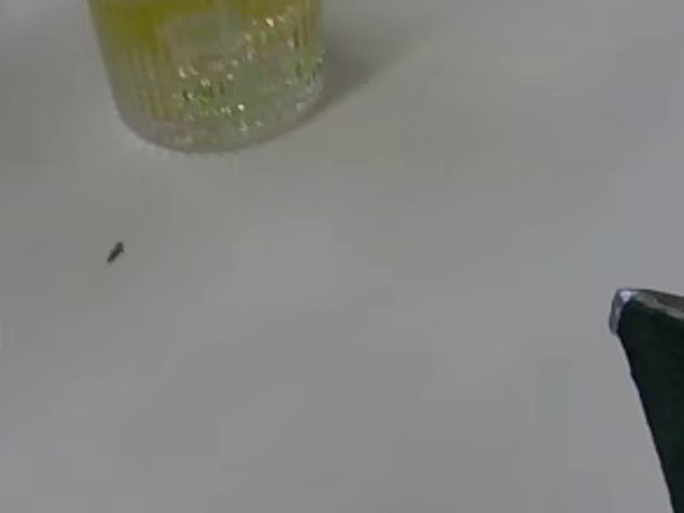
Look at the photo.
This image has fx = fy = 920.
Question: The spot at pixel column 33, row 59 or the spot at pixel column 260, row 8, which one's closer?
Answer: The spot at pixel column 260, row 8.

Question: The spot at pixel column 78, row 173 from the spot at pixel column 236, row 78, distance?
Answer: 2.1 inches.

Question: Quick one: depth of the spot at pixel column 278, row 180?
Answer: 10.2 inches.

Question: Please estimate how far the spot at pixel column 260, row 8 lies from the spot at pixel column 278, row 180.
Answer: 1.9 inches.

Question: Please report the distance between the lens and the spot at pixel column 143, row 10.
Answer: 9.5 inches.

Question: Could you estimate how far the spot at pixel column 78, row 173 is from the camera?
Answer: 10.4 inches.

Question: From the camera, how far is the spot at pixel column 236, row 78?
Answer: 10.3 inches.

